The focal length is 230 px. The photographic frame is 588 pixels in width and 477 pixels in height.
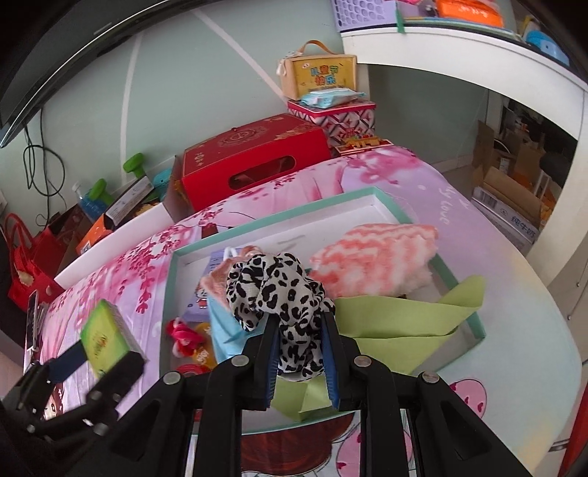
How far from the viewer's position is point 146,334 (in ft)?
0.772

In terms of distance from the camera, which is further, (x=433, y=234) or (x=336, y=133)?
(x=336, y=133)

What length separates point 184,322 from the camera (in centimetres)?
21.1

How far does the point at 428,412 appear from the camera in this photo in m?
0.049

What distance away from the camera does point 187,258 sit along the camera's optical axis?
11.56 inches

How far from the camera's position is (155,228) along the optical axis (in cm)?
39.0

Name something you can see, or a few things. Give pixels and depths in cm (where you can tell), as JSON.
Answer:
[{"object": "black-and-white spotted scrunchie", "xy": [272, 286], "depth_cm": 11.2}, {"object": "tissue pack", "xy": [103, 334]}, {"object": "green cloth", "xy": [397, 316], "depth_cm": 13.2}, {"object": "tray", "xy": [395, 208], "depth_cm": 25.8}, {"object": "pink-and-white fluffy cloth", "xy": [375, 253], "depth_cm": 16.0}]

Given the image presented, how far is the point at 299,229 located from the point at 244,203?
0.410 feet

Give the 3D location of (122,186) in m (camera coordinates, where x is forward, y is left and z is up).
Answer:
(0.550, 0.579, 0.238)

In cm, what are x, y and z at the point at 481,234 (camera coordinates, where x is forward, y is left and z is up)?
(23.5, -25.2, 3.4)

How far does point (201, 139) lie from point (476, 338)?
767 millimetres

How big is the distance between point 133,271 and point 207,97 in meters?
0.529

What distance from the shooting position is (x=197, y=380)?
0.070 meters

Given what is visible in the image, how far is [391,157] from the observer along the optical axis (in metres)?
0.380

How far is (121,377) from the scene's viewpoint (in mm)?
89

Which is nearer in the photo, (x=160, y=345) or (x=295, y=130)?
(x=160, y=345)

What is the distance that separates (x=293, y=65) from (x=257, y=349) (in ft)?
2.116

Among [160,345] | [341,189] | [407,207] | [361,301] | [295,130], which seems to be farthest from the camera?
[295,130]
